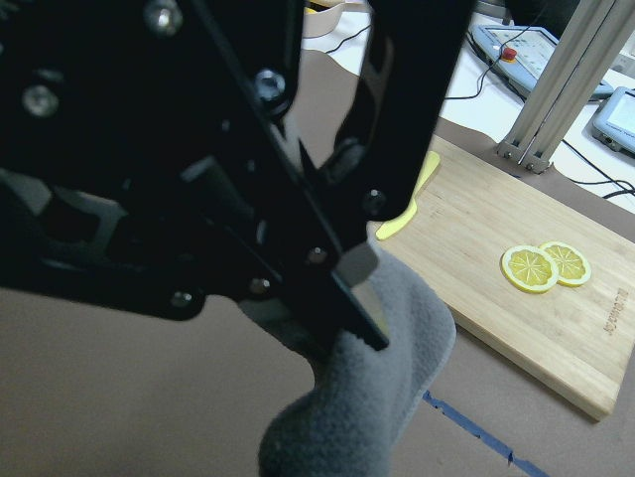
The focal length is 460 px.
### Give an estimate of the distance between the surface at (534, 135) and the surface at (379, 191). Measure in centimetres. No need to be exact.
About 57 cm, straight-line.

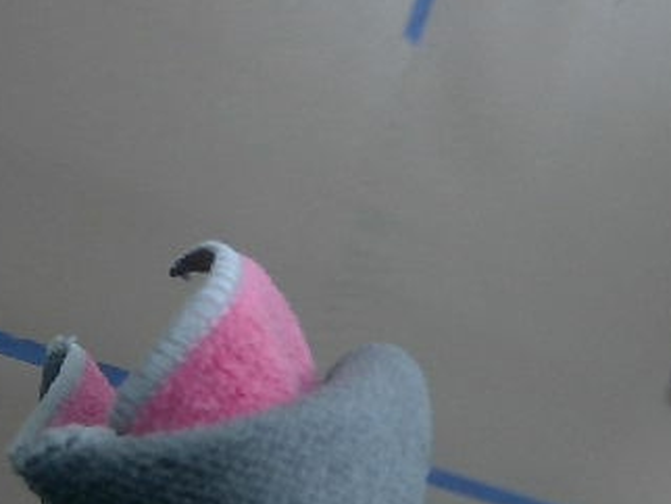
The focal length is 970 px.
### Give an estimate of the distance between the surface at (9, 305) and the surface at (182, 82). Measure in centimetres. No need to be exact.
About 13 cm, straight-line.

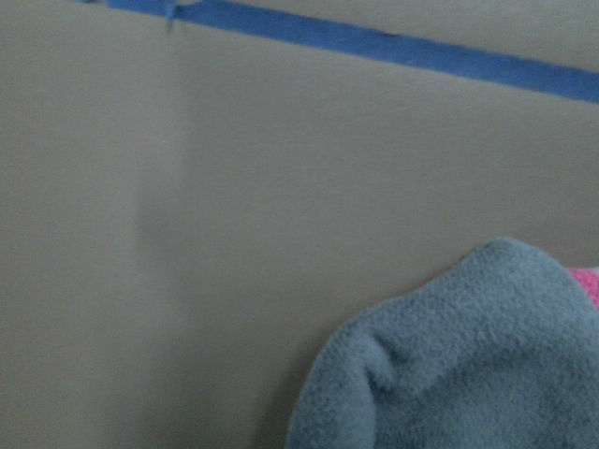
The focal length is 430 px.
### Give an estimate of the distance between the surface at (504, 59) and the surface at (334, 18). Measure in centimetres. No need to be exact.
About 6 cm, straight-line.

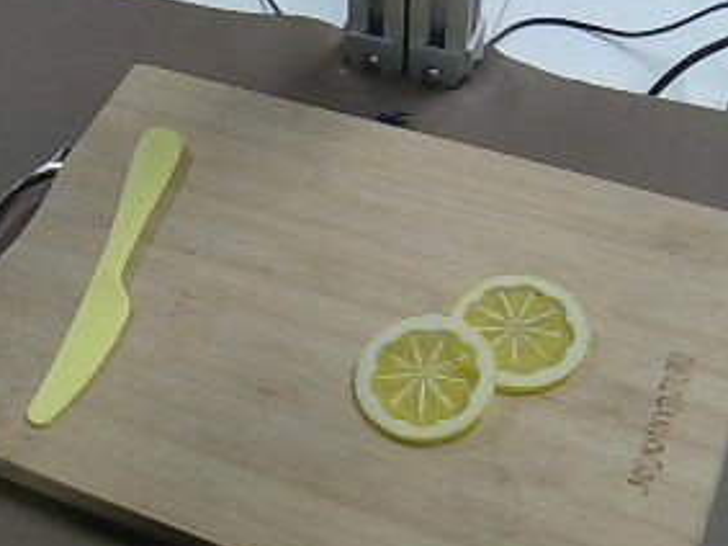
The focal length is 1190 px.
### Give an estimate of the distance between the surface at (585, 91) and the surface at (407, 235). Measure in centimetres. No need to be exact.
About 14 cm, straight-line.

